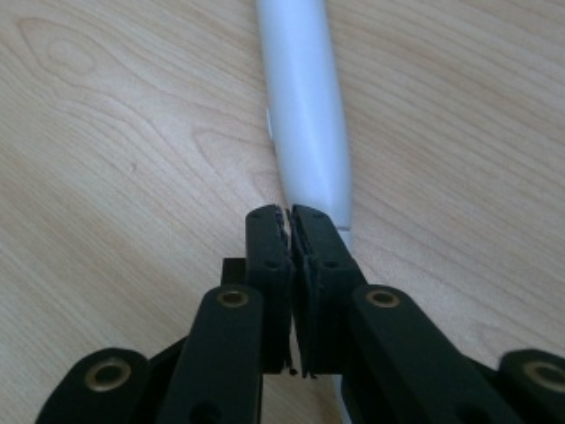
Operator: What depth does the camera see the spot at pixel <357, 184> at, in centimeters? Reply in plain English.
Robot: Along the camera's viewing axis, the spot at pixel <357, 184> is 14cm out.
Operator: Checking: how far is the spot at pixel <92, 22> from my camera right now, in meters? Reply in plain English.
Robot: In camera coordinates, the spot at pixel <92, 22> has a depth of 0.16m.
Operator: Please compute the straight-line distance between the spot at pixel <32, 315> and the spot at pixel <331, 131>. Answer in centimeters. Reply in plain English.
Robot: The spot at pixel <32, 315> and the spot at pixel <331, 131> sit about 12cm from each other.
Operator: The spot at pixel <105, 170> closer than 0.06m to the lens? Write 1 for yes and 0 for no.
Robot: 0
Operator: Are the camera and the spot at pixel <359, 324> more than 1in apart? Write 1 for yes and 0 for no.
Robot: 1
